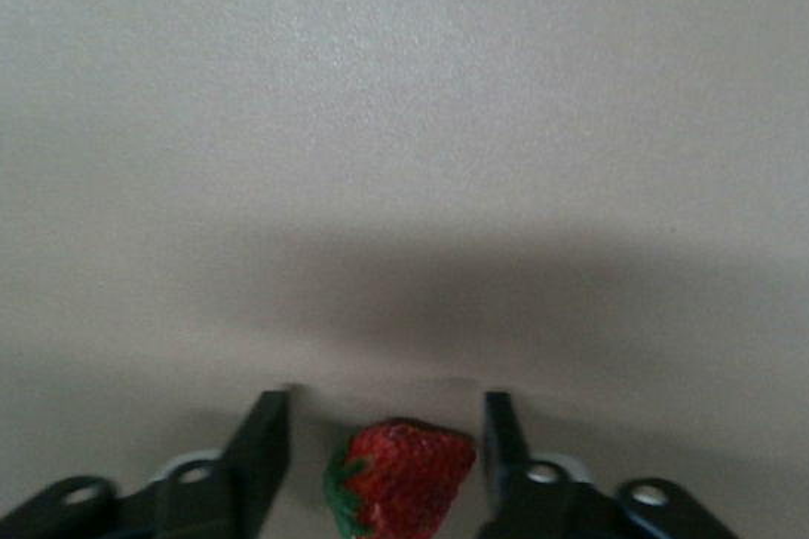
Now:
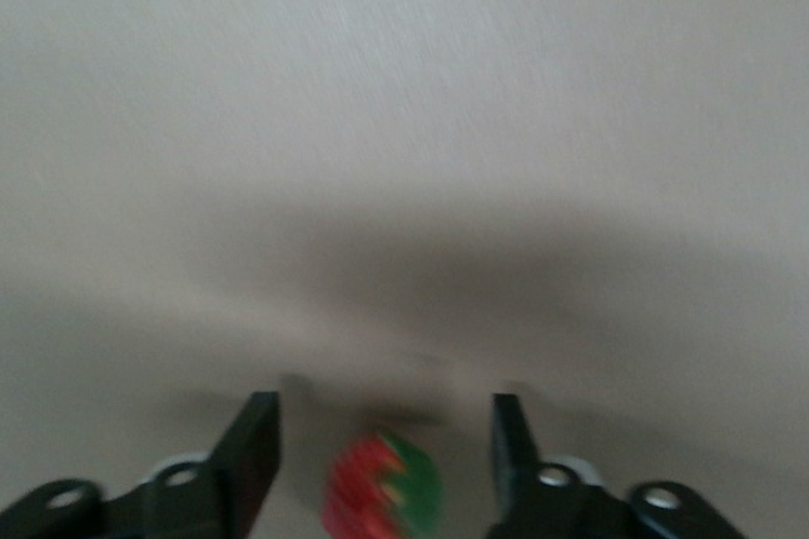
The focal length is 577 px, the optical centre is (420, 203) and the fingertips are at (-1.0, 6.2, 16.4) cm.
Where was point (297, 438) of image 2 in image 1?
[307, 449]
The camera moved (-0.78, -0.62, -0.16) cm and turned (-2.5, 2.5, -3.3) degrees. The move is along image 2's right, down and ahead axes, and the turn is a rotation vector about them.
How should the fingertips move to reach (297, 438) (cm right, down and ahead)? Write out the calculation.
Match in image 1: (307, 449)
Lens distortion: small
With the camera's turn undone = (307, 449) rotated by (2.5, -2.5, 3.3) degrees = (270, 415)
Disparity in x = 270 - 297 = -27 px
Pixels from centre = 270 - 420 = -150 px
Depth = (focal length * move right - pixels from centre * move ahead) / disparity = (577 * (-0.78) - (-150) * (-0.16)) / (-27) = (-450.06 - 24) / (-27) = -474.06 / (-27) = 17.6 cm
Right of the camera = (x - centre x) * depth / focal length = (297 - 420) * 17.6 / 577 = -3.8 cm
Down from the camera = (y - centre y) * depth / focal length = (438 - 203) * 17.6 / 577 = 7.2 cm
From the fingertips = (right, down, depth) - fingertips = (-3.8, 7.2, 17.6) - (-1.0, 6.2, 16.4) = (-2.8, 1.0, 1.2) cm
Between the fingers? maybe
